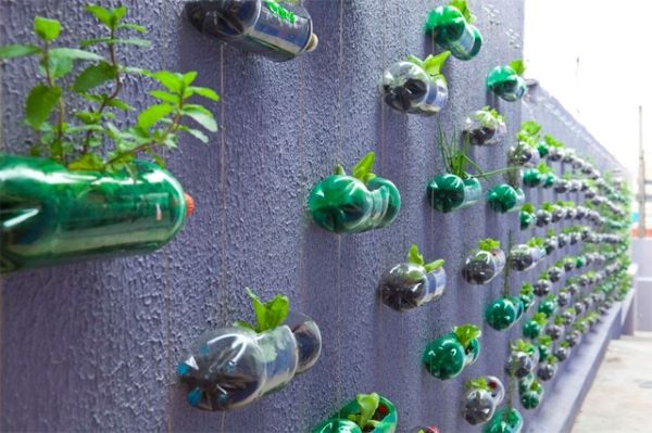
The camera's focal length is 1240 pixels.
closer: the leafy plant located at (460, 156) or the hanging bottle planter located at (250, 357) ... hanging bottle planter
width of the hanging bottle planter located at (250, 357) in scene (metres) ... 0.12
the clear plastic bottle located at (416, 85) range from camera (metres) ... 2.86
